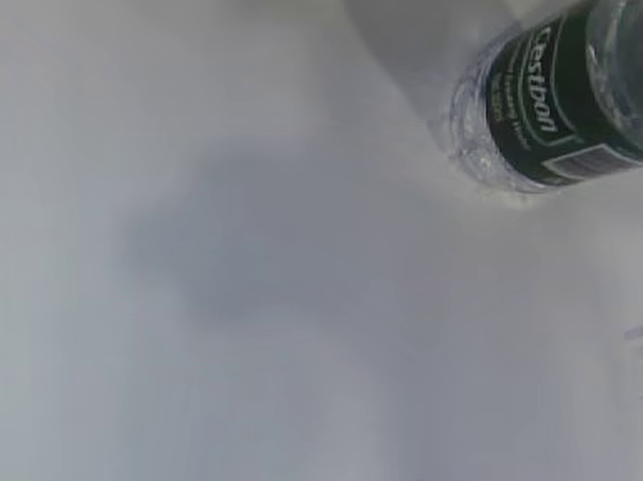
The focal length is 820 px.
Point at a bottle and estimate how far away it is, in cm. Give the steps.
Pixel: (628, 82)
Edge pixels: (585, 1), (627, 169)
Size in the image = sqrt((627 - 585)^2 + (169 - 1)^2) = 173 px
Actual size ≈ 5.4 cm
Depth = focal length * actual size / size in the image = 820 * 5.4 / 173 = 25.6 cm
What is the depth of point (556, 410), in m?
0.344
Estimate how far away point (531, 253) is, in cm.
34.1
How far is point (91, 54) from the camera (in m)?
0.298
